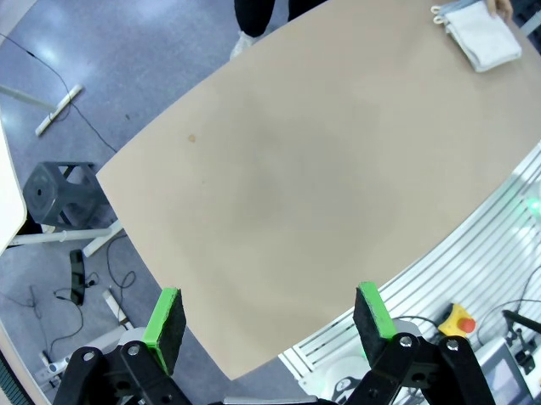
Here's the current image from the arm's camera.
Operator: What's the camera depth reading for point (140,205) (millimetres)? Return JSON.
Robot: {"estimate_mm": 672}
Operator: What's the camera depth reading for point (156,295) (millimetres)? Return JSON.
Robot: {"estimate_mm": 1594}
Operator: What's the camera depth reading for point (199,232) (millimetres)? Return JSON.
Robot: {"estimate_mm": 650}
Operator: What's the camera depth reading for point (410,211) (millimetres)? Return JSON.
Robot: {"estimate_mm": 597}
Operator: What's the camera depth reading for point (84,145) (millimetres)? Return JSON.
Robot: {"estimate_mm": 1707}
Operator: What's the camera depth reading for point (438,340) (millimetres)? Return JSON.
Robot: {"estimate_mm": 670}
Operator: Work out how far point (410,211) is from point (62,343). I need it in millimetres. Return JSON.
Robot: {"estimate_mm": 2319}
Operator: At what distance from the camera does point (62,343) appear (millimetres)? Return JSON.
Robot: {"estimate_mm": 1695}
